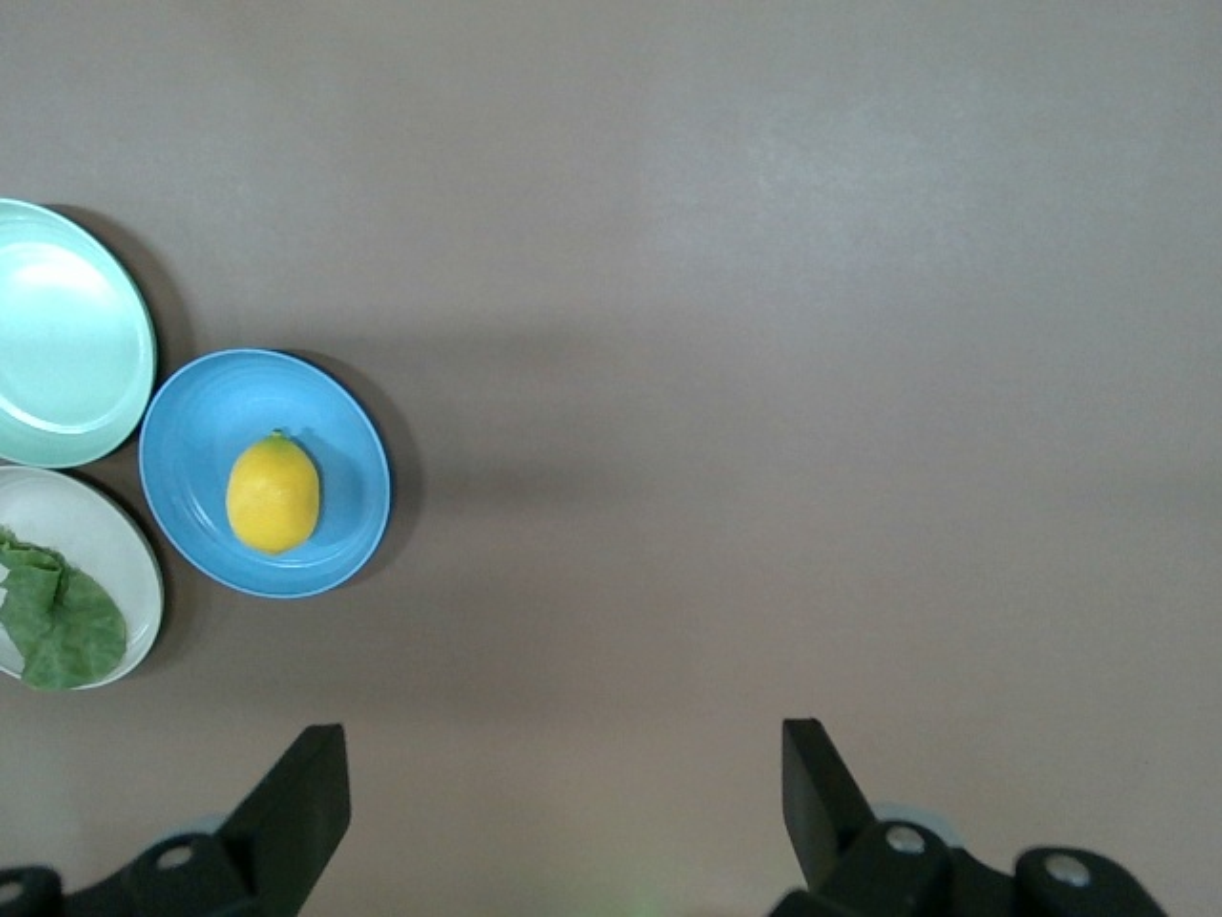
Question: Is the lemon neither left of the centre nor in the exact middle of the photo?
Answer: No

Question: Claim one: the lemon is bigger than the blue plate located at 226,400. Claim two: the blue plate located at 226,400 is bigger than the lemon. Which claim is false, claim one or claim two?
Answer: Claim one

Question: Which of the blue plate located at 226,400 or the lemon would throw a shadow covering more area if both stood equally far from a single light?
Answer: The blue plate

